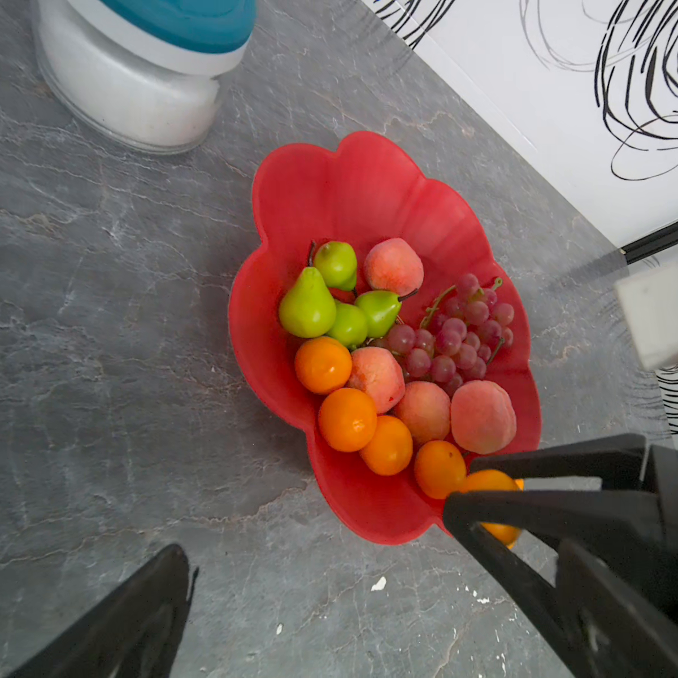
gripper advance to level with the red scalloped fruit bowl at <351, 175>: 8.6 in
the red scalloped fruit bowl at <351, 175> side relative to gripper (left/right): Left
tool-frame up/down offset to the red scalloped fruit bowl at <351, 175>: Up: 2.7 in
